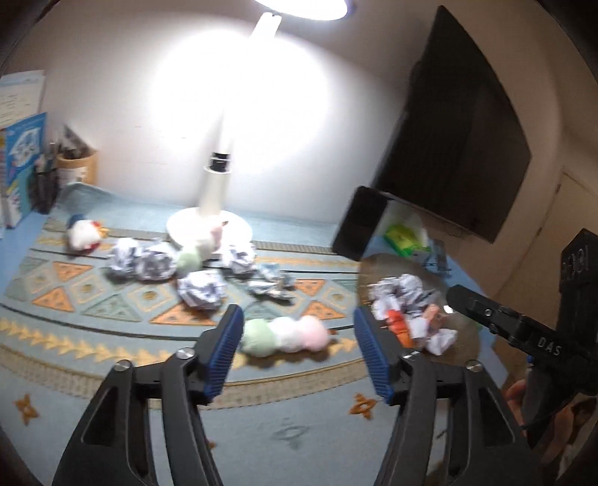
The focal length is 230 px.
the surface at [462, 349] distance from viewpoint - 27.6 cm
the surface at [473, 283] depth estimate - 47.9 cm
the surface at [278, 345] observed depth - 24.1 cm
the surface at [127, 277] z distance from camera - 24.9 cm
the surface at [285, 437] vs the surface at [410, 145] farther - The surface at [410, 145]
